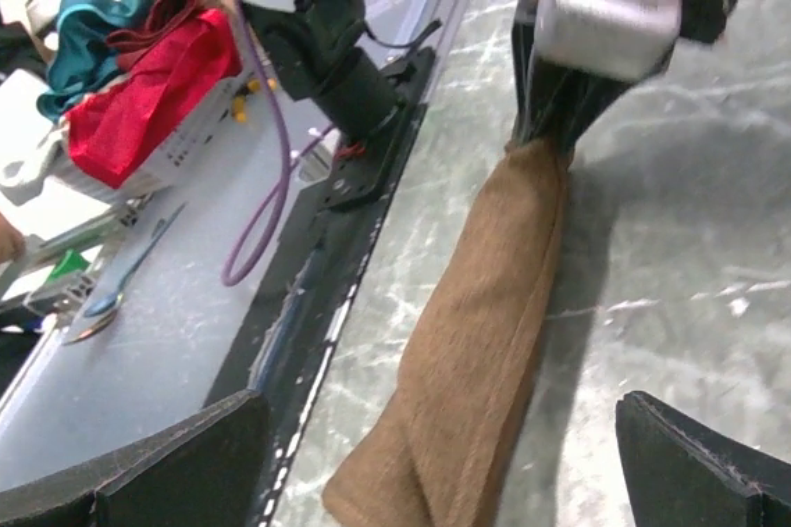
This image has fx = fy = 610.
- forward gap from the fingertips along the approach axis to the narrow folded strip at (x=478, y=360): 3.4 in
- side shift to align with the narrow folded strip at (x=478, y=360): 0.5 in right
